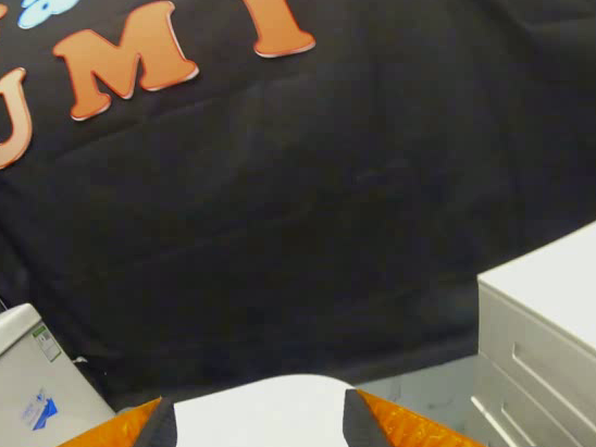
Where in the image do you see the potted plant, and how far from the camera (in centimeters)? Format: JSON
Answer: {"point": null, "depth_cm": null}
Estimate the distance between the camera and pixel [49, 237]. [centimeters] Format: JSON
Answer: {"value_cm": 95.5}
i need the depth for the black cloth wall @ [312, 181]
[centimeters] Format: JSON
Answer: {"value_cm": 97.8}
What depth does the camera see pixel [385, 50] at? [centimeters] Format: JSON
Answer: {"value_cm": 91.9}
